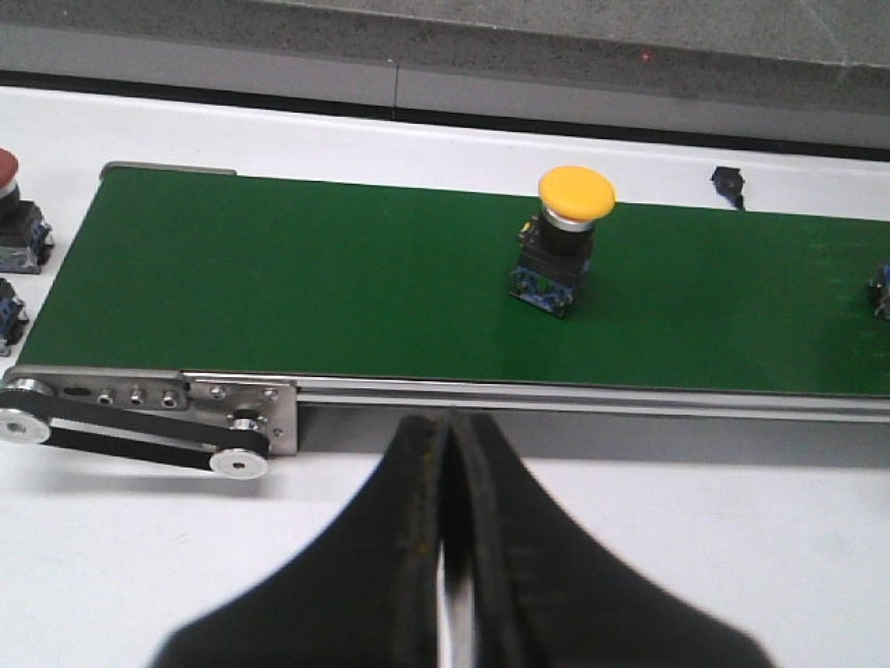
[request] How far are the red button at (x=7, y=160) and the yellow button at (x=576, y=194) from each other? Reply in plain English.
[reply] The estimated distance from the yellow button at (x=576, y=194) to the red button at (x=7, y=160) is 325 millimeters.
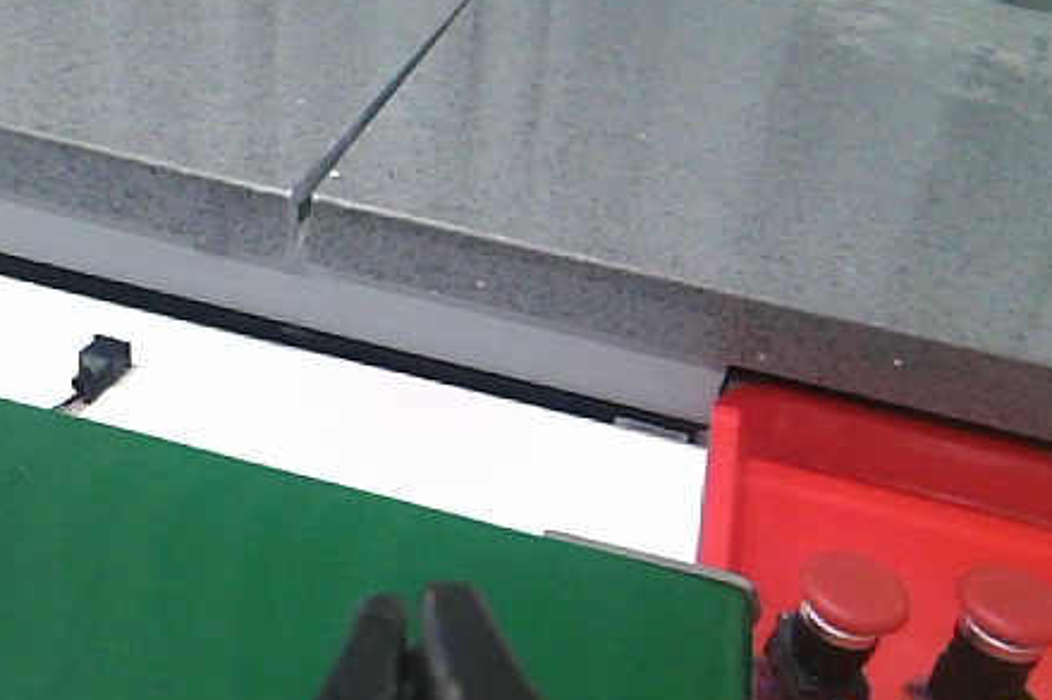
[request] How far are the red button at (x=854, y=593) and the red tray at (x=811, y=474) from each other? Reply in plain English.
[reply] The estimated distance from the red tray at (x=811, y=474) to the red button at (x=854, y=593) is 187 millimeters.
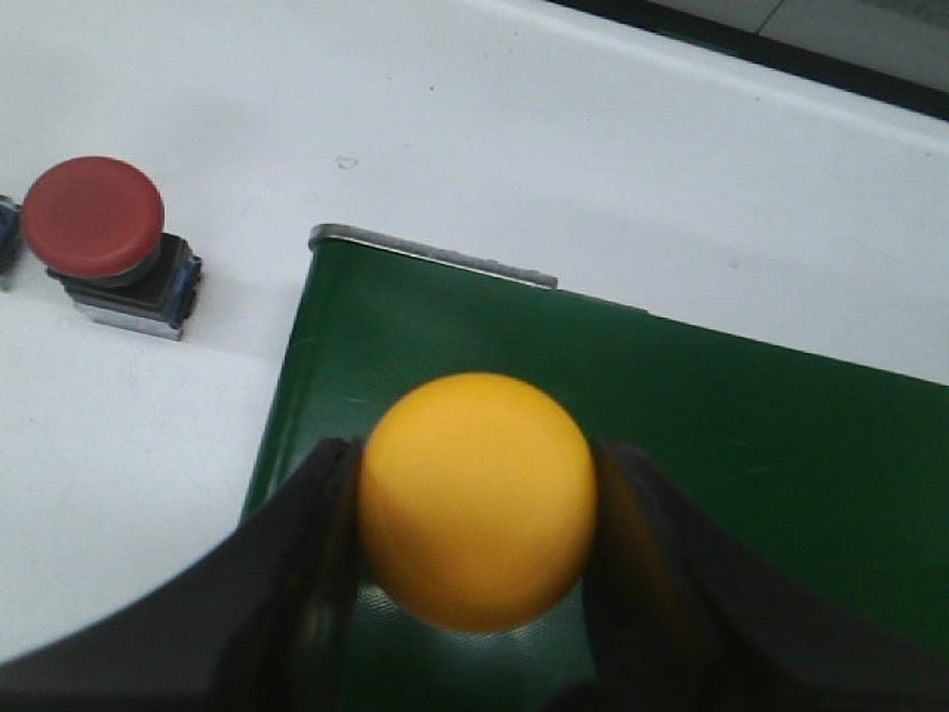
[request] How far are the yellow button at (x=479, y=481) and the red button at (x=94, y=211) from each other? Reply in plain English.
[reply] The estimated distance from the red button at (x=94, y=211) to the yellow button at (x=479, y=481) is 160 millimeters.
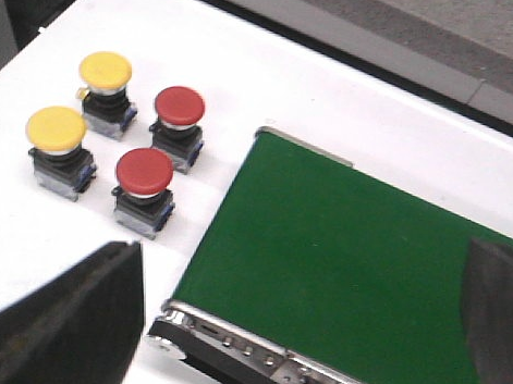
[request] How far are the red button at (x=145, y=169) and the yellow button at (x=56, y=128) from each other? Reply in plain English.
[reply] The estimated distance from the yellow button at (x=56, y=128) to the red button at (x=145, y=169) is 67 millimeters.
